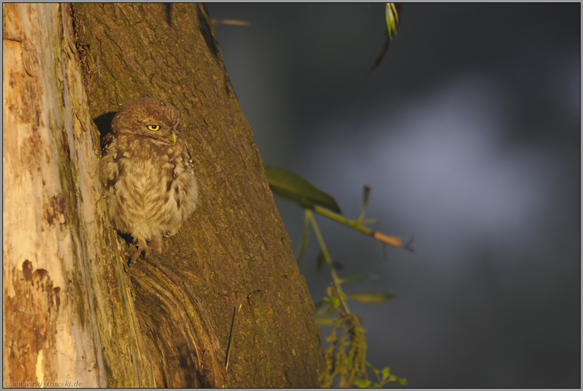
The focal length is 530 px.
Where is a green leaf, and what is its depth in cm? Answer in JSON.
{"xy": [298, 189], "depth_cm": 64.1}
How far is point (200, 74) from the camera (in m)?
0.513
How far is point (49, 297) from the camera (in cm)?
36.3
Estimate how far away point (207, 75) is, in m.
0.516
